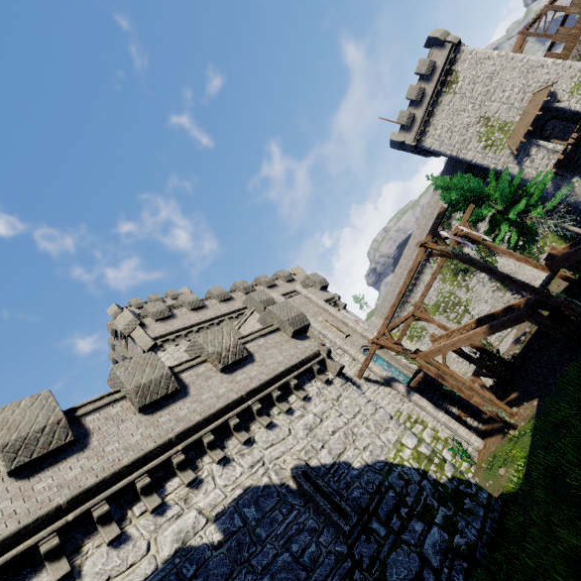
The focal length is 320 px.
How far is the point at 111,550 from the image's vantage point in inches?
280

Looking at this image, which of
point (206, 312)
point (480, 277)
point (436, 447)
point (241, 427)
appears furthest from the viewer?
point (480, 277)

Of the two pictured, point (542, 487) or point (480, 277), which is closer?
point (542, 487)

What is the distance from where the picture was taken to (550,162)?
100ft

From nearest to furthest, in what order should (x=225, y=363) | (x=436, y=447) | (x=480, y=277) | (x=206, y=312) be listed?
(x=225, y=363) → (x=436, y=447) → (x=206, y=312) → (x=480, y=277)

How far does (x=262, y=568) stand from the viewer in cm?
746

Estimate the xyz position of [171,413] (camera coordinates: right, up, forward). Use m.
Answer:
(-3.71, -3.86, 9.83)

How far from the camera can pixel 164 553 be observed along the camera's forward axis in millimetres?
7279

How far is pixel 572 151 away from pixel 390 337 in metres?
28.5

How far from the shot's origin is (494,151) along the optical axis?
109ft

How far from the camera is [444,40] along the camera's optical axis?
1327 inches

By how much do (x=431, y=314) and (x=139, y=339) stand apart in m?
37.5

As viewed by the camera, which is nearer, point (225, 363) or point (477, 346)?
point (225, 363)

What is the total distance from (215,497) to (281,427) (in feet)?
10.0

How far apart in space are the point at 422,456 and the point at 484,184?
119ft

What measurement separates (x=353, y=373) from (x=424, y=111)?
3232 cm

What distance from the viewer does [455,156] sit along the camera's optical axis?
35.8 m

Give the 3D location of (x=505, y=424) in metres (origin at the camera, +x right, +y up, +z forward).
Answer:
(10.40, -6.54, 14.97)

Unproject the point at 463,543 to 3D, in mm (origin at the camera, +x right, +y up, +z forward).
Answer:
(5111, -7505, 9061)

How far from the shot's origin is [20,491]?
726 centimetres

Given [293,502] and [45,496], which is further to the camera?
[293,502]

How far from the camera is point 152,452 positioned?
28.5 ft

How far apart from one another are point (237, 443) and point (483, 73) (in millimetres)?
41233
